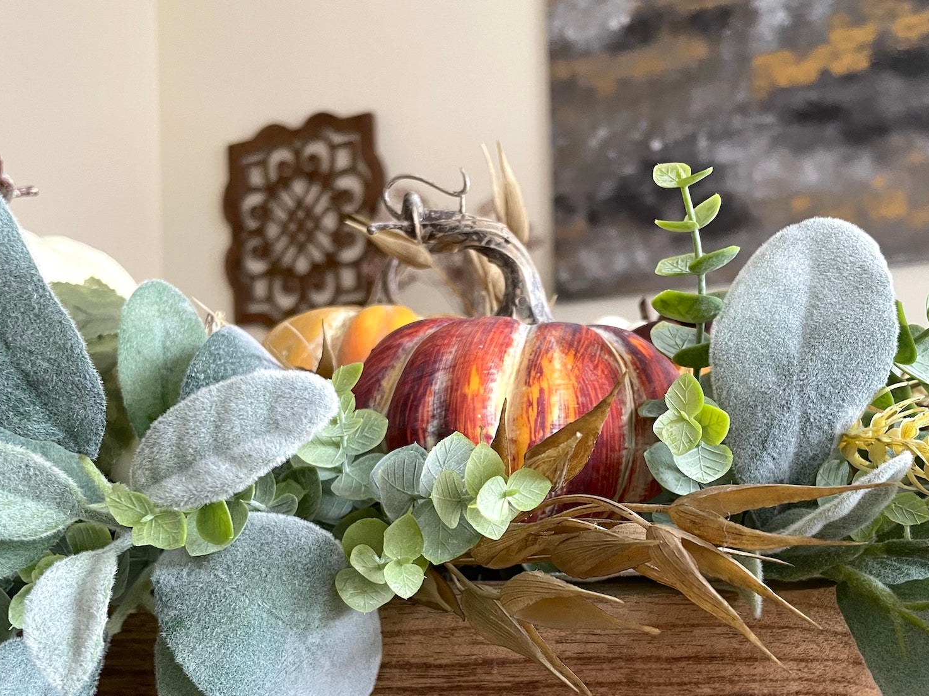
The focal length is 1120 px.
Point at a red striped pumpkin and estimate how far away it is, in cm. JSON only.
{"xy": [527, 386], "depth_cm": 40.8}
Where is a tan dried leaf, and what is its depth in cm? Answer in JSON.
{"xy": [562, 604], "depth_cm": 31.8}
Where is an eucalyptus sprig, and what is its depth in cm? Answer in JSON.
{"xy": [688, 266], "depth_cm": 39.2}
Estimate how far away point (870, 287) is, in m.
0.342
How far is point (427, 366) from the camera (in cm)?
41.5
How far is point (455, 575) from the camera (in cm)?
35.4
